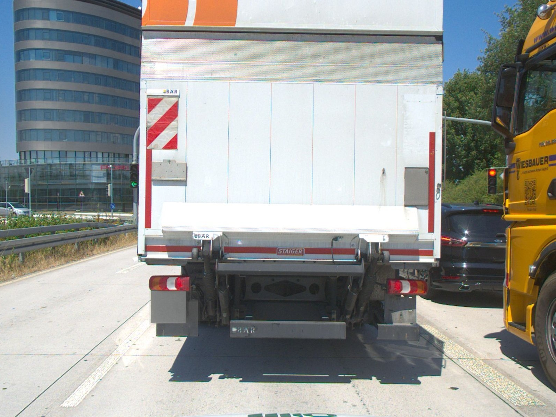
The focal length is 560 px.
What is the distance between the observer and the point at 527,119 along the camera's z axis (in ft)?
19.1

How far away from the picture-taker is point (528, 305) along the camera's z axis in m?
5.78

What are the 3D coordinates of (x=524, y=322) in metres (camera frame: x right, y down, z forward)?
(2.50, 1.11, 5.78)

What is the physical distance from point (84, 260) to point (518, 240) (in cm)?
1244

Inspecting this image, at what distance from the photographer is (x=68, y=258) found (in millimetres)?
15327

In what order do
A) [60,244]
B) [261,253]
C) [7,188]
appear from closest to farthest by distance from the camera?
1. [261,253]
2. [60,244]
3. [7,188]

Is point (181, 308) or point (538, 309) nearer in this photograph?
point (181, 308)

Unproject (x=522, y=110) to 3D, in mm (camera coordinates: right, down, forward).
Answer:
(2539, -969, 5909)

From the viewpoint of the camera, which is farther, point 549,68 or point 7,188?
point 7,188

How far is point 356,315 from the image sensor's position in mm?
4981

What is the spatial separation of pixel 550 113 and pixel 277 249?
9.46 feet

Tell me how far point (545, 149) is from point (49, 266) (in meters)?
11.9

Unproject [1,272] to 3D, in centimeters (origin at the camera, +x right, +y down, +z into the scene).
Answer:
(-578, 127, 1158)

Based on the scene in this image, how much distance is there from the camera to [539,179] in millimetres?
5438

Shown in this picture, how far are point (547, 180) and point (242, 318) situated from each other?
10.1 feet

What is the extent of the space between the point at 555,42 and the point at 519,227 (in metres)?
1.74

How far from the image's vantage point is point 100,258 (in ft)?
53.1

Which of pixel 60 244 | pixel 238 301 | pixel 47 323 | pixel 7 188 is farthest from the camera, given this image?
pixel 7 188

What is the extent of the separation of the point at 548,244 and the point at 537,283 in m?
0.49

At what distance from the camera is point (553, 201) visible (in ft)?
17.0

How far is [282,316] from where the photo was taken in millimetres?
5211

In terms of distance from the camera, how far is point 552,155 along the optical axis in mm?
5190

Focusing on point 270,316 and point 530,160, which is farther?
point 530,160
